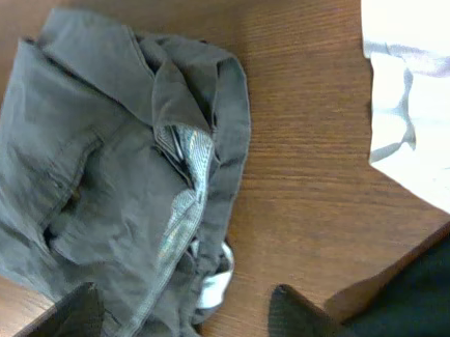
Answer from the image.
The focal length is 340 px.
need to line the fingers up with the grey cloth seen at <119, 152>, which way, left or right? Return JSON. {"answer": "left"}
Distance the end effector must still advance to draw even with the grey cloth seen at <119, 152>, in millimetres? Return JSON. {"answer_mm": 179}
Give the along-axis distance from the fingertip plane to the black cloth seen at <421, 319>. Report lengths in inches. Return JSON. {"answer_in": 3}
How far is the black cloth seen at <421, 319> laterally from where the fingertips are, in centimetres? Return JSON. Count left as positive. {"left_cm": -14}
